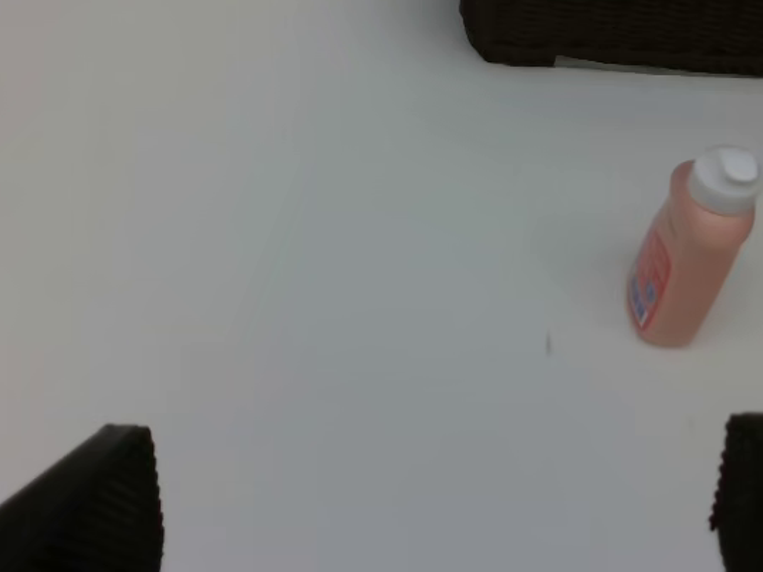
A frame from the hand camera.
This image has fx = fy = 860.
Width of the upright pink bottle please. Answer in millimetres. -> approximately 39 millimeters
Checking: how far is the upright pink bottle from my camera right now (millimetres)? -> approximately 353 millimeters
